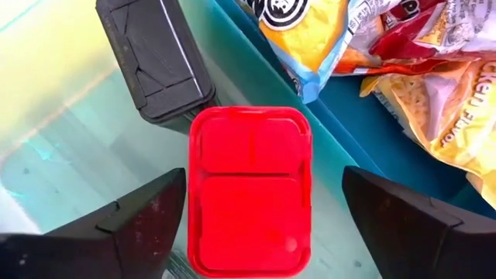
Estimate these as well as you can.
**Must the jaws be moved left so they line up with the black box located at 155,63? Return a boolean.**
True

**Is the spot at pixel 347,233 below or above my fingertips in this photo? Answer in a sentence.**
In the photo, the spot at pixel 347,233 is below the fingertips.

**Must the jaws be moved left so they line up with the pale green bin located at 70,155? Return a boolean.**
True

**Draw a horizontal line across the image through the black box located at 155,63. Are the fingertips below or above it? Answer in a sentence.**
In the image, the fingertips are below the black box located at 155,63.

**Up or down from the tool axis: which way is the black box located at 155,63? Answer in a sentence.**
For pointing at the black box located at 155,63, the required vertical shift in the gripper's own frame is up.

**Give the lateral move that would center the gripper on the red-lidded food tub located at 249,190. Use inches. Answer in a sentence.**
Measured sideways from the fingers, the position of the red-lidded food tub located at 249,190 is 0.4 in left.

